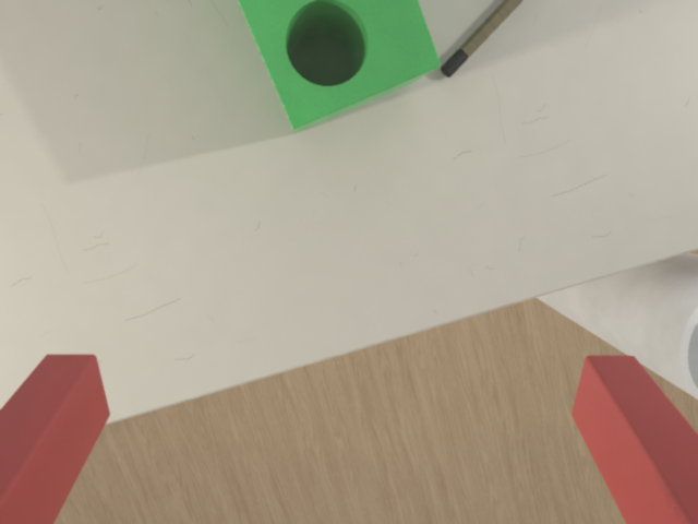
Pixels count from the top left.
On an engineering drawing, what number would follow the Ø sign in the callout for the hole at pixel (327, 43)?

3.5 centimetres

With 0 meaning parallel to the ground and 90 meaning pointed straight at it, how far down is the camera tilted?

78 deg

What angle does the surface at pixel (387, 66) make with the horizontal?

0 deg

